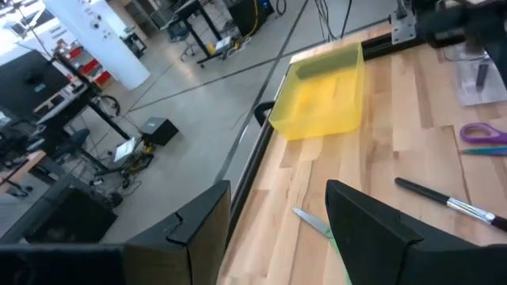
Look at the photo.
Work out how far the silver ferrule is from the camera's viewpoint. ~11.8 in
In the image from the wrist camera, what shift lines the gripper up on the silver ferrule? Right by 9.9 in and down by 4.9 in
